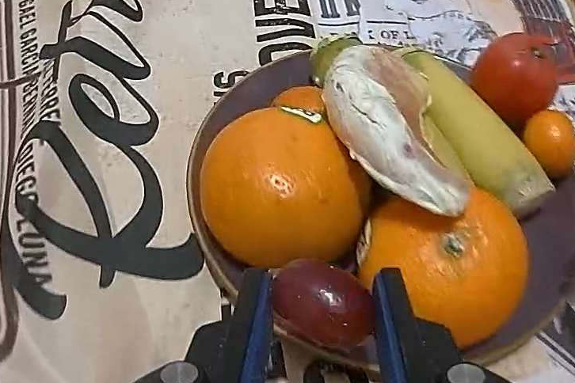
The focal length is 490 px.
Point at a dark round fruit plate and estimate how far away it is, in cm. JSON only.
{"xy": [555, 275], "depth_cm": 19.7}
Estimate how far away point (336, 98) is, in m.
0.175
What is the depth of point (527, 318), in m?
0.182
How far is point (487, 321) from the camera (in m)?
0.158
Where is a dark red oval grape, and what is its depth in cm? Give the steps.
Location: (323, 301)
Opposite edges: (311, 342), (335, 266)
Span in the image = sqrt((335 - 311)**2 + (342 - 266)**2) = 80 px
Physical span ~ 2.0 cm
Distance = focal length * physical span / span in the image = 490 * 2.0 / 80 = 12.2 cm
